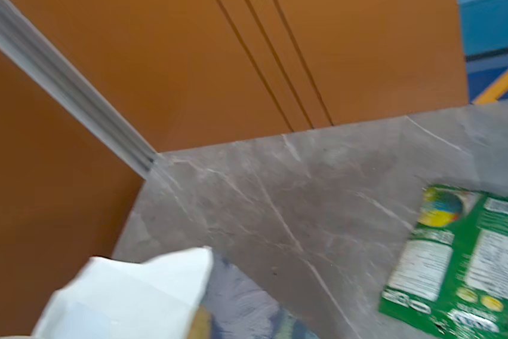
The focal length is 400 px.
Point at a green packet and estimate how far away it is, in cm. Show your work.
Pixel: (455, 282)
Endpoints: (439, 337), (487, 192)
Size in pixels = √((487 − 439)² + (337 − 192)²) = 153 px
Physical size ≈ 15.7 cm
Depth = focal length × physical size ÷ size in pixels = 400 × 15.7 ÷ 153 = 41.0 cm
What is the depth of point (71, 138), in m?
0.709
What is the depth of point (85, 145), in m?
0.731
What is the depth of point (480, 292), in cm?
40.0
